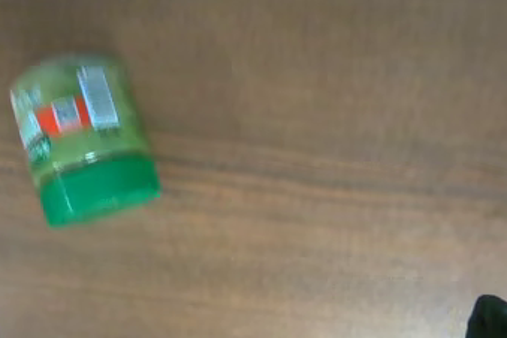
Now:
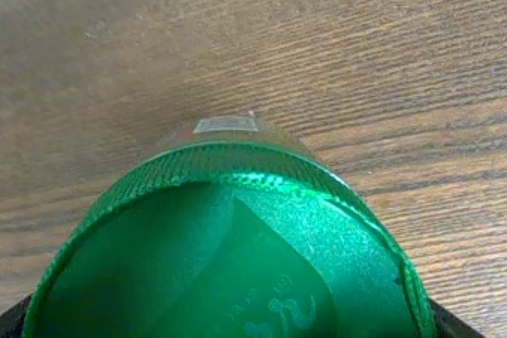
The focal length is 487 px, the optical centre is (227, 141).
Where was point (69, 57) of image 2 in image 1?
[75, 27]
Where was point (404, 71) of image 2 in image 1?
[286, 120]
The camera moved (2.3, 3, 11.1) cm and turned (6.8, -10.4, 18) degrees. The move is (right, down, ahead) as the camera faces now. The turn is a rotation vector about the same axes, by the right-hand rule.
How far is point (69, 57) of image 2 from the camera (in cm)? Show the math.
Match in image 1: (75, 27)
Lens distortion: small
Corrected for the turn = (75, 27) rotated by (-6.8, 10.4, -18) degrees = (151, 125)
Parallax in x = 151 - 69 = 82 px
Pixels from centre = 151 - 227 = -76 px
Depth = (focal length · move right - pixels from centre · move ahead) / parallax = (487 · 2.3 - (-76) · 11.1) / 82 = (1120.1 - (-843.6)) / 82 = 1963.7 / 82 = 23.9 cm
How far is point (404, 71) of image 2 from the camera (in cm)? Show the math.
Match in image 1: (286, 120)
Lens distortion: small
Corrected for the turn = (286, 120) rotated by (-6.8, 10.4, -18) degrees = (377, 145)
Parallax in y = 145 - 71 = 74 px
Pixels from centre = 145 - 141 = 4 px
Depth = (focal length · move down - pixels from centre · move ahead) / parallax = (487 · 3 - 4 · 11.1) / 74 = (1461 - 44.4) / 74 = 1416.6 / 74 = 19.1 cm
